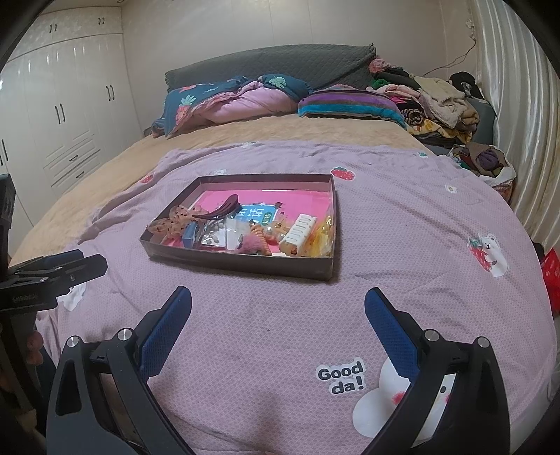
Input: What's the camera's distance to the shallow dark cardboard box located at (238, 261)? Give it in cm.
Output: It's roughly 26.6 centimetres from the lens.
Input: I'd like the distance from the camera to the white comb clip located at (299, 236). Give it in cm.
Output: The white comb clip located at (299, 236) sits about 26.8 centimetres away.
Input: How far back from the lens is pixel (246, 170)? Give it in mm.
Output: About 522 millimetres.
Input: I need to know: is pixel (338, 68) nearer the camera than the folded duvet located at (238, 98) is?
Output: no
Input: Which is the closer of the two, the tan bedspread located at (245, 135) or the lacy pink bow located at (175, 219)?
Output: The lacy pink bow is nearer the lens.
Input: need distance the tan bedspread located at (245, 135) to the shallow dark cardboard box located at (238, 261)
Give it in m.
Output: Around 0.761 metres.
